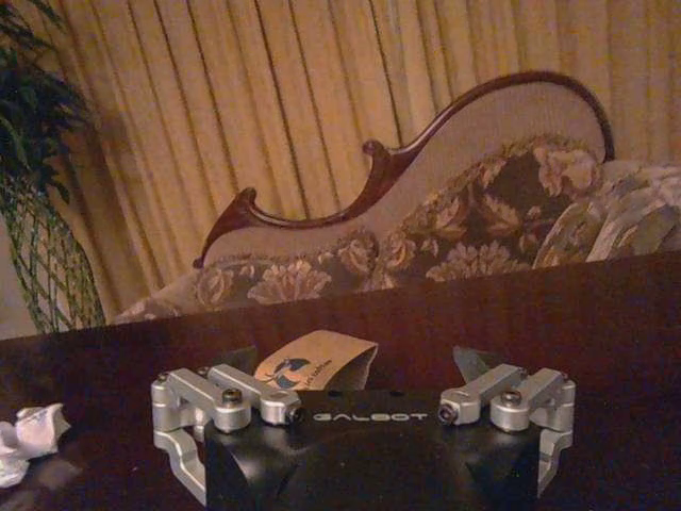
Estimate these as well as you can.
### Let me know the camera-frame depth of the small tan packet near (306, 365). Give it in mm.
That's 267 millimetres.

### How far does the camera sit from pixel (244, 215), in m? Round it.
Approximately 1.79 metres.

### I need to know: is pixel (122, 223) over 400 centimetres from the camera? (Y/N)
N

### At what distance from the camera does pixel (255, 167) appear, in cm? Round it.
Depth: 227 centimetres.

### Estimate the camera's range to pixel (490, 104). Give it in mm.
It's about 1447 millimetres away.

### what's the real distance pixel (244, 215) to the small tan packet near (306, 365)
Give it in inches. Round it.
approx 63 inches

